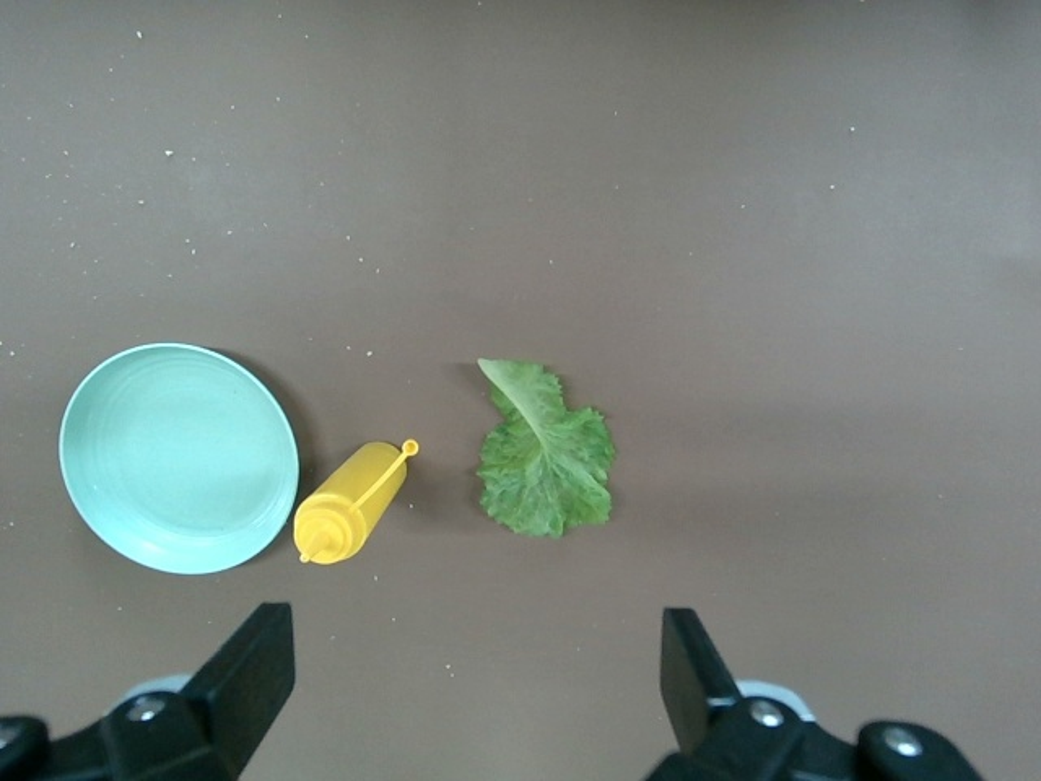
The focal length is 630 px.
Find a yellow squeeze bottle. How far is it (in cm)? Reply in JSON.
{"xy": [334, 521], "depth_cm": 39.3}
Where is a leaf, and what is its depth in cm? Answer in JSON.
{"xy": [547, 456], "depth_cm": 52.5}
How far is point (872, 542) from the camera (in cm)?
55.4
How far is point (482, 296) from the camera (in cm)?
51.8
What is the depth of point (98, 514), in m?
0.53
